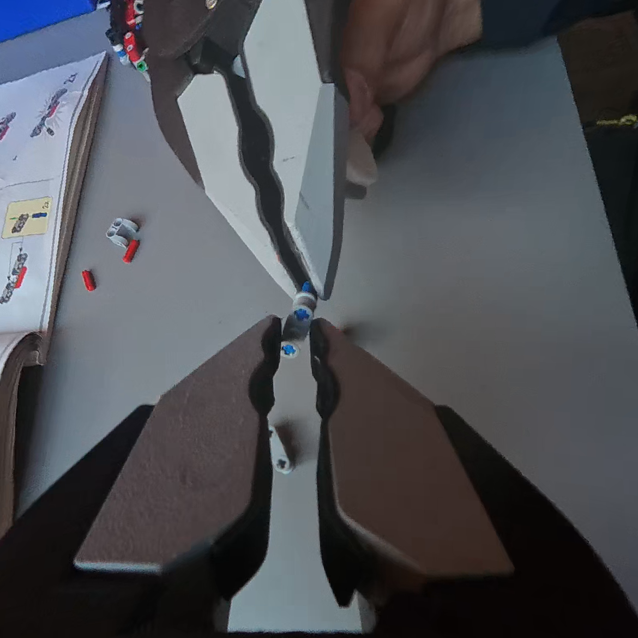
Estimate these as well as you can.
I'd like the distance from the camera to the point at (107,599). Looks like 0.055 m.
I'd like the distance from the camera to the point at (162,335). Looks like 0.250 m.
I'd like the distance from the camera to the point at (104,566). Looks like 0.059 m.
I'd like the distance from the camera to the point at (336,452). Looks like 0.082 m.
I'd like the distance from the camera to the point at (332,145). Looks like 0.148 m.
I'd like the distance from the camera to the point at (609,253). Looks like 0.212 m.
